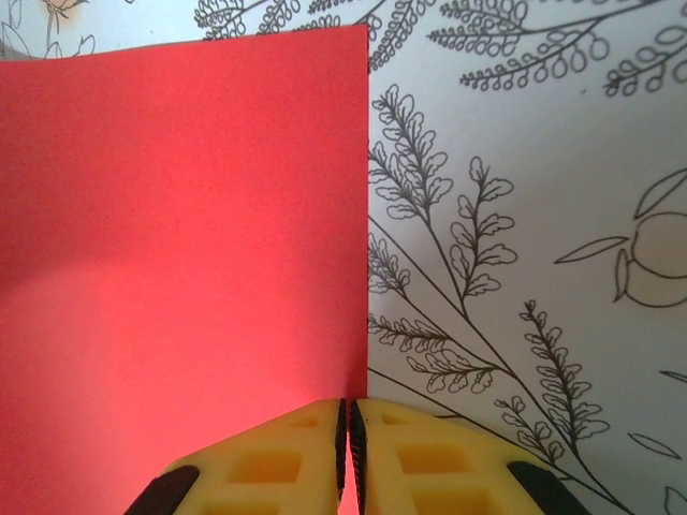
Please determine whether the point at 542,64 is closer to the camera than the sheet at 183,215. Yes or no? yes
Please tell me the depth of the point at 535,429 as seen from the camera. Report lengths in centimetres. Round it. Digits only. 7
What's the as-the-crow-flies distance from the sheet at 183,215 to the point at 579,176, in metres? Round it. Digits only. 0.08
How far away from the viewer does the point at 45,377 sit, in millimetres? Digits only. 129
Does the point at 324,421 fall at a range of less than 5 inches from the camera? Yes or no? yes
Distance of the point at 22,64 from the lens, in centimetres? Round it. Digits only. 10
